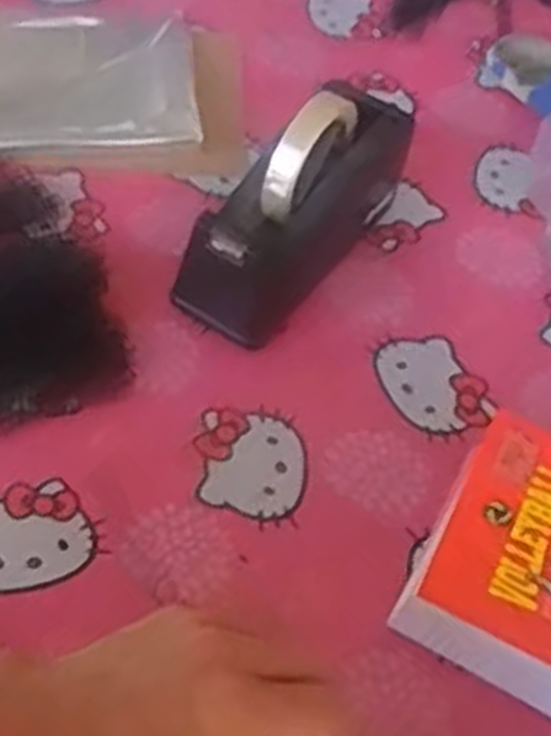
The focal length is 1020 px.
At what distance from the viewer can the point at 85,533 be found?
2.060ft

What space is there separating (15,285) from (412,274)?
306 millimetres

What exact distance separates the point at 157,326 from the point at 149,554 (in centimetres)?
18.4

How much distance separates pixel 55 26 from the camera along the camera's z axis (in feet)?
3.14

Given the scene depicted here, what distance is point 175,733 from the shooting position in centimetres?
37.9

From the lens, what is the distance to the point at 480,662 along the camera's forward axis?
0.58m

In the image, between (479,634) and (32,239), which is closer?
(479,634)

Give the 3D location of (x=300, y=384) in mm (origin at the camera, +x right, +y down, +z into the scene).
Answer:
(16, 11, 722)

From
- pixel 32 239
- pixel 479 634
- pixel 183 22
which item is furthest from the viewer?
pixel 183 22

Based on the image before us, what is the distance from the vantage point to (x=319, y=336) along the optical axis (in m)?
0.75

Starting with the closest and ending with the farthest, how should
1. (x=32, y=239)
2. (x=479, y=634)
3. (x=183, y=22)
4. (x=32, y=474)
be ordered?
(x=479, y=634) < (x=32, y=474) < (x=32, y=239) < (x=183, y=22)

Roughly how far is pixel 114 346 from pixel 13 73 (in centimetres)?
33.1

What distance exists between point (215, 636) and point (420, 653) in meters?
0.24

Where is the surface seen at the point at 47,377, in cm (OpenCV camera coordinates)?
(-15.7, 0.6, 68.9)

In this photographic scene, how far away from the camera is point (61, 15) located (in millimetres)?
972

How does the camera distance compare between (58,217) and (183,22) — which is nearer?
(58,217)

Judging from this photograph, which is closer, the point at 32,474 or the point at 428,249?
the point at 32,474

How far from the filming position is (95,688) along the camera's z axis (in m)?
0.39

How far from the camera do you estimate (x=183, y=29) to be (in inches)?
38.58

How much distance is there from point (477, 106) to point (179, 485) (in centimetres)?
50.2

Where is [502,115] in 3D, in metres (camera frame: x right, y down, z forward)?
(0.203, -0.230, 0.950)

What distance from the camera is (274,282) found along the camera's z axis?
2.391 ft

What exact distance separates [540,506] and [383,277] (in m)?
0.25
